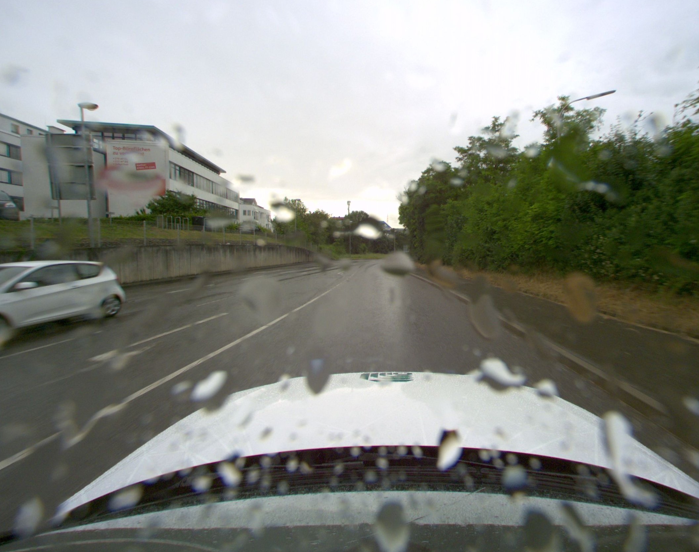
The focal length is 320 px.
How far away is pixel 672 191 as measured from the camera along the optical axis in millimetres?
6300

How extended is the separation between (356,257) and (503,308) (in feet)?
205

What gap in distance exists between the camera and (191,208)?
36.3m

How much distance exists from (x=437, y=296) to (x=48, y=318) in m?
10.00

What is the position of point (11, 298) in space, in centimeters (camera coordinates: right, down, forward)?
(-650, 40, 701)

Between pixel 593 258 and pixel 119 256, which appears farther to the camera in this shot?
pixel 119 256

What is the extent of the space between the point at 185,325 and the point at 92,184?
11.7 metres

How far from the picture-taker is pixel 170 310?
9.69 meters

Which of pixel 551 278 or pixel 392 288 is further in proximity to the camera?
pixel 392 288

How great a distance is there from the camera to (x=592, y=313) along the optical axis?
6.66m

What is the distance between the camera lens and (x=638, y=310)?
230 inches

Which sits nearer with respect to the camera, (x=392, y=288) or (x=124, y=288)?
(x=124, y=288)

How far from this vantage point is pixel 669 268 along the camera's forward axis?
590cm

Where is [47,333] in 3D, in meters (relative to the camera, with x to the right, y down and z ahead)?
(-6.26, 1.14, 7.54)

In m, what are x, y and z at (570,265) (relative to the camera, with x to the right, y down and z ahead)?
(6.84, -0.31, 9.24)

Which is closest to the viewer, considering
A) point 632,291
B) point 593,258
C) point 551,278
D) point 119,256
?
point 632,291

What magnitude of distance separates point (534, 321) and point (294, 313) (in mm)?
5590

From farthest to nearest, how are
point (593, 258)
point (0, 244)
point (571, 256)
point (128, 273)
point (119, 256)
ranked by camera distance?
point (119, 256)
point (0, 244)
point (128, 273)
point (571, 256)
point (593, 258)

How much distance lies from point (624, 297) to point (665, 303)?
858mm

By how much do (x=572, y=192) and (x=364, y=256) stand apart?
66878 millimetres

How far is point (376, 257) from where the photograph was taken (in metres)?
79.4

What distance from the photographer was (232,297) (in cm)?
1216

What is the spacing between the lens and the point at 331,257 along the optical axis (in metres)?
57.8
